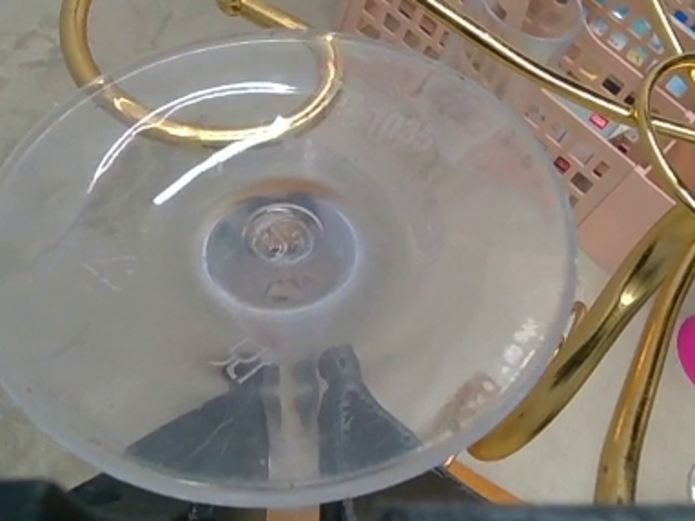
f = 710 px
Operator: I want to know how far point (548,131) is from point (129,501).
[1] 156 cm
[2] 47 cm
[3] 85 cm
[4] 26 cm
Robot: 2
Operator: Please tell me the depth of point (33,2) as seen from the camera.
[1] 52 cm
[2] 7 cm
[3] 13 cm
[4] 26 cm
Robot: 1
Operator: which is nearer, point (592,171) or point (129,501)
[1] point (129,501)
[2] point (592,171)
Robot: 1
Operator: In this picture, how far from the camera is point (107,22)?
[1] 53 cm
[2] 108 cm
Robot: 1
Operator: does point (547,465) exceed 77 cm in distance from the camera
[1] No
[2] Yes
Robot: 1
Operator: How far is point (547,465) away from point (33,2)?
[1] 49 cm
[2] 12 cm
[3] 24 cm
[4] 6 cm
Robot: 1
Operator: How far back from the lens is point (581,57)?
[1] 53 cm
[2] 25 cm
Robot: 1
